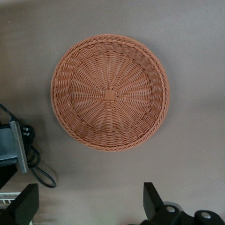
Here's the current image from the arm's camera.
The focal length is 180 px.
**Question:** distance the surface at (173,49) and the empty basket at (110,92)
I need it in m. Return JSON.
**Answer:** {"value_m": 0.193}

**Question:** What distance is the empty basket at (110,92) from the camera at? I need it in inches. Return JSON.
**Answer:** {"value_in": 19.1}

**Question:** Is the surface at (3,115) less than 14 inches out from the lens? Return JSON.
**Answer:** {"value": false}

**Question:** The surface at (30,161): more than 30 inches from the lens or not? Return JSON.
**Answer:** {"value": false}

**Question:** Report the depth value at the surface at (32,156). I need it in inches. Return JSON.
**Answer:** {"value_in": 22.8}

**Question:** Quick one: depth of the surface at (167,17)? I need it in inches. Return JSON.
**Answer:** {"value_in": 17.1}

